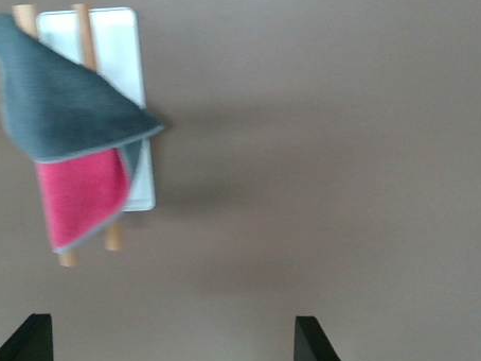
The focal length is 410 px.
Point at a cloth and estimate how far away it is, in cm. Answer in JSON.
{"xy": [82, 132], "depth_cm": 36.9}
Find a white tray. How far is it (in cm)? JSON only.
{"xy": [114, 24], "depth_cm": 44.8}
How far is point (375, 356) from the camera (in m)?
0.603
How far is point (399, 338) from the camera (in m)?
0.593
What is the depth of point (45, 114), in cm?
35.1
